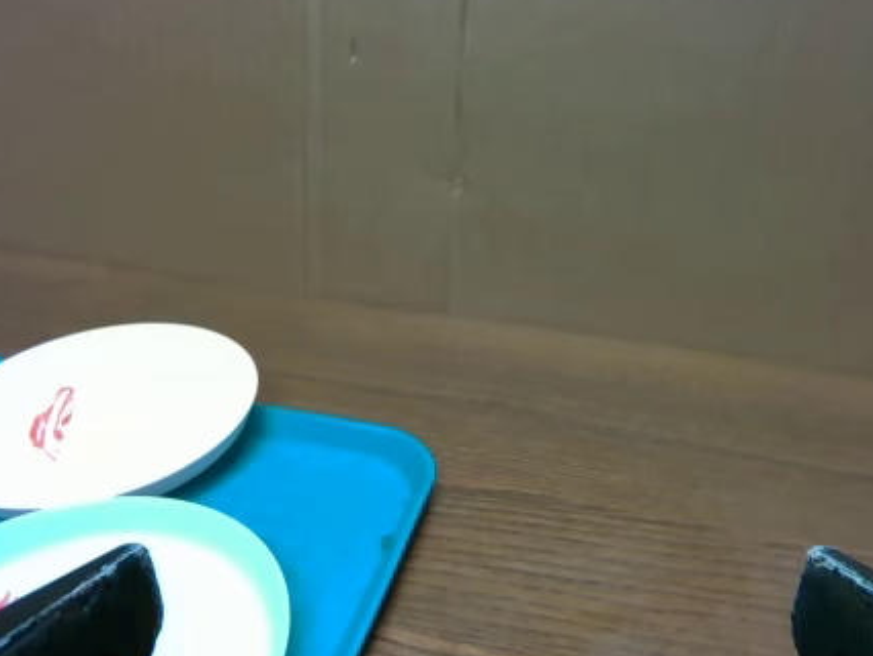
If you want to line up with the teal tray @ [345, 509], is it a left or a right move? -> left
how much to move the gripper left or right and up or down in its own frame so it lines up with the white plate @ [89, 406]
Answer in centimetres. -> 25.7 cm left, 15.2 cm down
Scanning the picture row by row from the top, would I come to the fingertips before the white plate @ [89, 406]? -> no
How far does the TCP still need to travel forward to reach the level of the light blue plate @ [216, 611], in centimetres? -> 15.2 cm
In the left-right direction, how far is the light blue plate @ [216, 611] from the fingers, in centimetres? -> 11.9 cm left
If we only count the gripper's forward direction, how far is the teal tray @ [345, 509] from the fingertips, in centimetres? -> 23.1 cm
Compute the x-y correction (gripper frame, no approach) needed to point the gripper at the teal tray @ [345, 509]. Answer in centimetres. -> 7.5 cm left, 17.5 cm down
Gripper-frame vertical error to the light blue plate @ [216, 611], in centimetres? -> 17.0 cm down
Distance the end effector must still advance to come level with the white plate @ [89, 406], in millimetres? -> 306 mm
